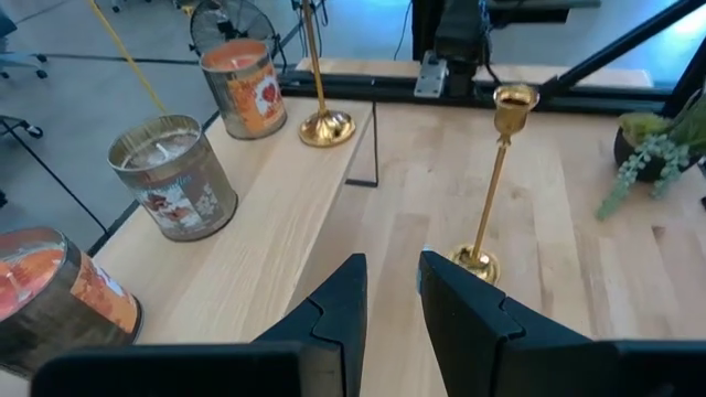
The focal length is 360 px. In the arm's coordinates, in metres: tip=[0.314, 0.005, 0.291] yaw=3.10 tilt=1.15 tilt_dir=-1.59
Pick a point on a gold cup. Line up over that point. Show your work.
Gold cup: pixel (515, 98)
Going straight down, the gripper lands: below the image
Offset right in the image ≈ 0.112 m
Offset up in the image ≈ 0.193 m
Image right, in the arm's axes = (cos(yaw), sin(yaw)) = (cos(3.10), sin(3.10)) = (-0.999, 0.042)
Image up, in the arm's axes = (-sin(yaw), cos(yaw)) = (-0.042, -0.999)
Move = offset right × image right + offset up × image up = 0.112 × (-0.999, 0.042) + 0.193 × (-0.042, -0.999) = (-0.120, -0.188) m
New position = tip + move = (0.314, 0.005) + (-0.120, -0.188) = (0.194, -0.183) m
Distance to move = √((-0.120)² + (-0.188)²) = 0.223 m
Already lined up (within 0.02 m)? 0.223 ≥ 0.02, so no
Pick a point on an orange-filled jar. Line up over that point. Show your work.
Orange-filled jar: pixel (236, 64)
Going straight down, the gripper lands: below the image
Offset right in the image ≈ -0.145 m
Offset up in the image ≈ 0.315 m
Image right, in the arm's axes = (cos(yaw), sin(yaw)) = (cos(3.10), sin(3.10)) = (-0.999, 0.042)
Image up, in the arm's axes = (-sin(yaw), cos(yaw)) = (-0.042, -0.999)
Move = offset right × image right + offset up × image up = -0.145 × (-0.999, 0.042) + 0.315 × (-0.042, -0.999) = (0.132, -0.321) m
New position = tip + move = (0.314, 0.005) + (0.132, -0.321) = (0.446, -0.316) m
Distance to move = √(0.132² + (-0.321)²) = 0.347 m
Already lined up (within 0.02 m)? 0.347 ≥ 0.02, so no
